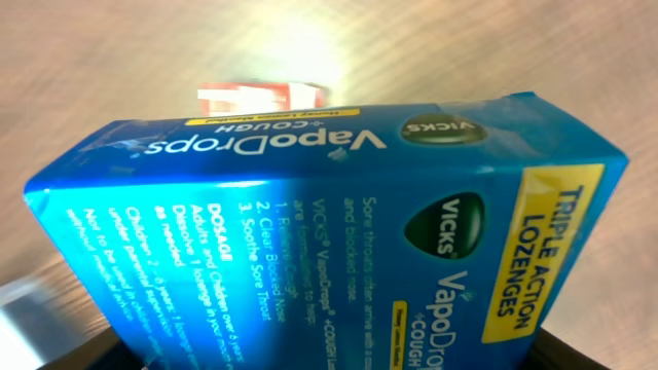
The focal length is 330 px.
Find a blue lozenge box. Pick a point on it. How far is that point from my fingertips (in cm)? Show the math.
Where the fingertips would meet: pixel (325, 306), depth ≈ 9.5 cm
Blue lozenge box: pixel (351, 237), depth ≈ 5.0 cm
Ahead = object depth − fingertip depth = 5.0 − 9.5 = -4.5 cm
Right of the fingertips ≈ 0.4 cm
Down from the fingertips ≈ -2.7 cm
Total distance = √(ahead² + right² + down²) = √((-4.5)² + 0.4² + (-2.7)²) = 5.3 cm
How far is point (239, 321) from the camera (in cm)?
6.1
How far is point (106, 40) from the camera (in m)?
0.245
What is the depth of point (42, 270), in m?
0.302
